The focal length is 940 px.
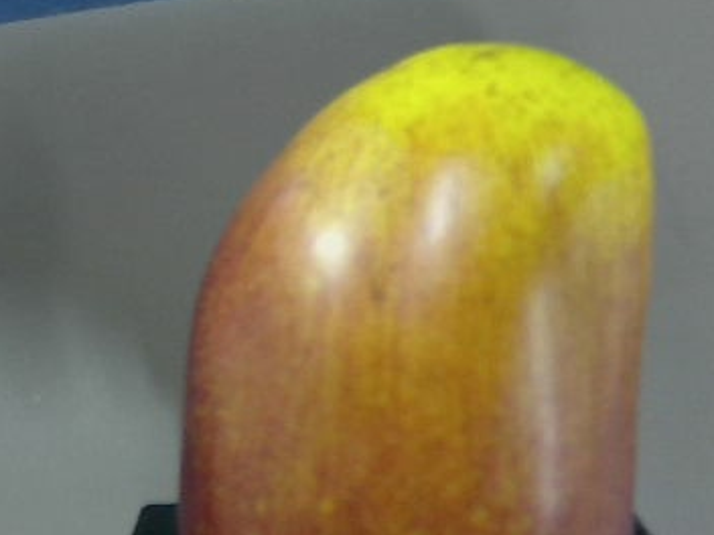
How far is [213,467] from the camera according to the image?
0.130 m

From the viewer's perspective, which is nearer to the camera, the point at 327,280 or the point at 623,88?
the point at 327,280

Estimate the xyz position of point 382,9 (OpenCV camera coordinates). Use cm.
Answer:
(0.5, -5.3, 19.1)

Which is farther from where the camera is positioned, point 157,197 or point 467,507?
point 157,197

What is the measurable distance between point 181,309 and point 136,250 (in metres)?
0.015

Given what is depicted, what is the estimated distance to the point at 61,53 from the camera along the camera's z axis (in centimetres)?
18.4

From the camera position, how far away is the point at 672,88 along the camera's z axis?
20.1cm

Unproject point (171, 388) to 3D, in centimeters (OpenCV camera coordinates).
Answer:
(-3.9, 2.6, 19.8)

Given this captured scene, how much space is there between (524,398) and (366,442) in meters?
0.021

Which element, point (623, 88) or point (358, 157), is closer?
point (358, 157)

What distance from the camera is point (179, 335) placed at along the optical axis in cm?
19.7

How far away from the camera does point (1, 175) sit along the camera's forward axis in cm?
18.7

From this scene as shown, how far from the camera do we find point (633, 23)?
19.8 cm

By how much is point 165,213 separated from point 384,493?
9.1cm

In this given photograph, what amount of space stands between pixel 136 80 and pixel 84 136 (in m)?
0.016

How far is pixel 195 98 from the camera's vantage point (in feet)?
0.620

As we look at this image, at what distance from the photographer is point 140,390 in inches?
7.77

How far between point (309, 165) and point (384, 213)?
0.014 m

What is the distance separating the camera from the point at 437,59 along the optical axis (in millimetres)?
135

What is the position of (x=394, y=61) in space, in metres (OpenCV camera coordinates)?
(0.008, -0.042, 0.193)

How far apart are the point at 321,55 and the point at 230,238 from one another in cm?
6.8
